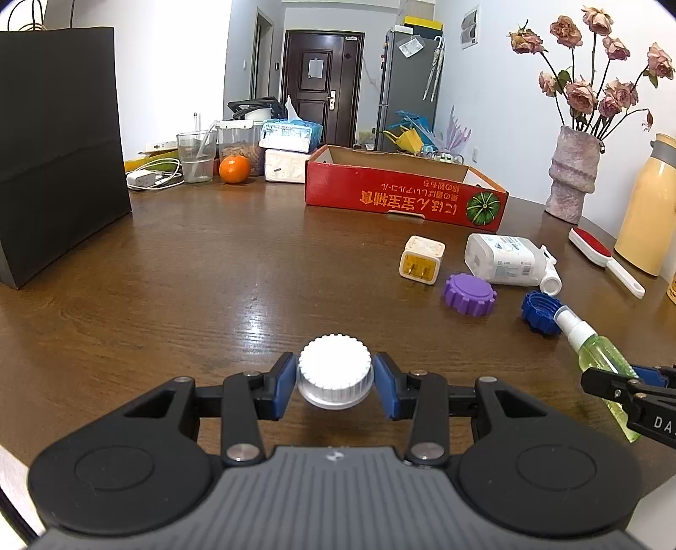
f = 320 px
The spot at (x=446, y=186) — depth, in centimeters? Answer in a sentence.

The distance between the lens and the spot at (x=446, y=186) is 45.1 cm.

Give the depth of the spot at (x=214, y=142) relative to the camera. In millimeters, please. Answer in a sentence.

Measured from the camera, the spot at (x=214, y=142) is 570 mm away.

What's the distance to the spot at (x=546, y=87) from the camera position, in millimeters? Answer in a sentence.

The distance from the camera to the spot at (x=546, y=87) is 555 mm.

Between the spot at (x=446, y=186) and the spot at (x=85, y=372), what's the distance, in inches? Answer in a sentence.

The actual distance between the spot at (x=446, y=186) and the spot at (x=85, y=372) is close to 19.7 in.

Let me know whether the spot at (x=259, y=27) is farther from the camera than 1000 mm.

yes

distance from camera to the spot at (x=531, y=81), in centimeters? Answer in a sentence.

From where the picture was taken, the spot at (x=531, y=81) is about 109.7 cm away.

